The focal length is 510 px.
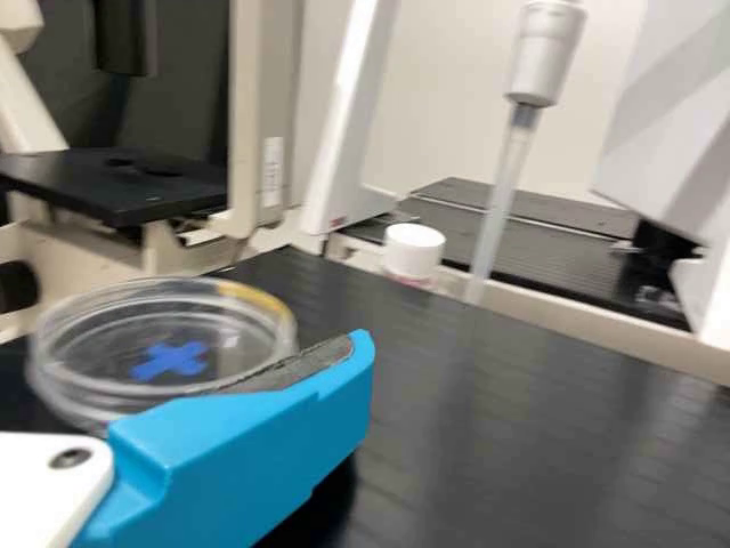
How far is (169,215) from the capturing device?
411mm

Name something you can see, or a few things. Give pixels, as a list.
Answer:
- dish (80, 331)
- blue cross (172, 360)

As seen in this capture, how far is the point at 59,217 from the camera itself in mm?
485
